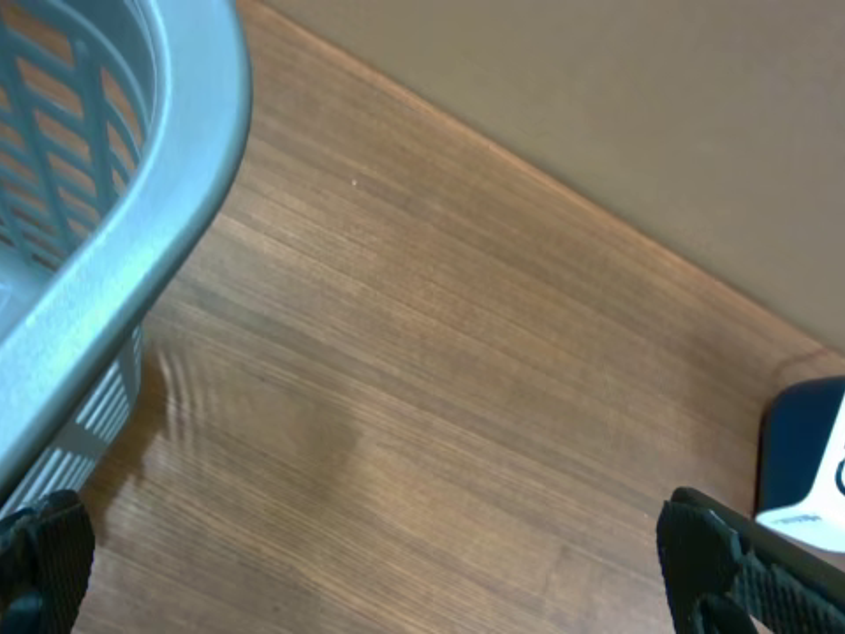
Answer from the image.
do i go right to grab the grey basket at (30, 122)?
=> Nope
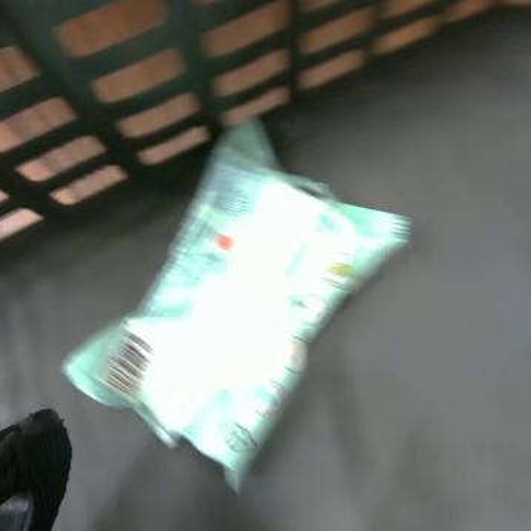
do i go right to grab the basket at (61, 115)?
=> Nope
